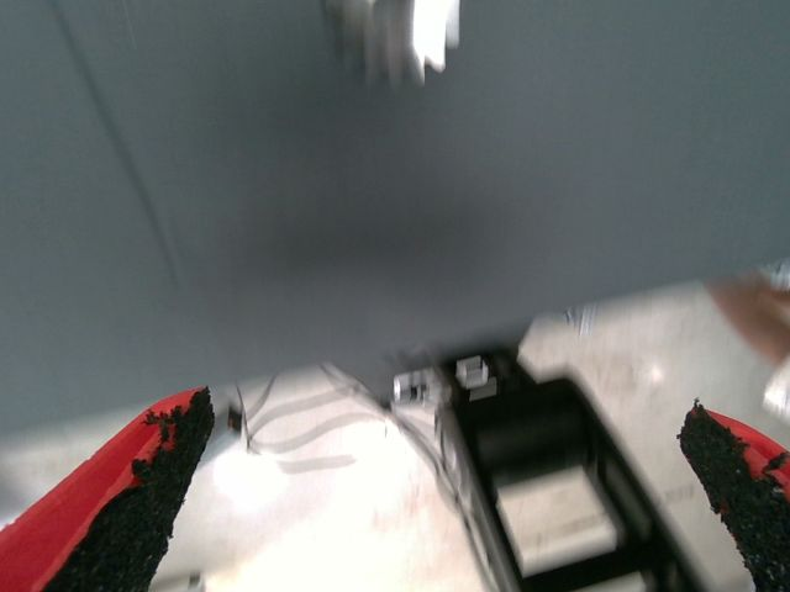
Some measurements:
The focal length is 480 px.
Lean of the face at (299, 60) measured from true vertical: 90°
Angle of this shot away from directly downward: 36°
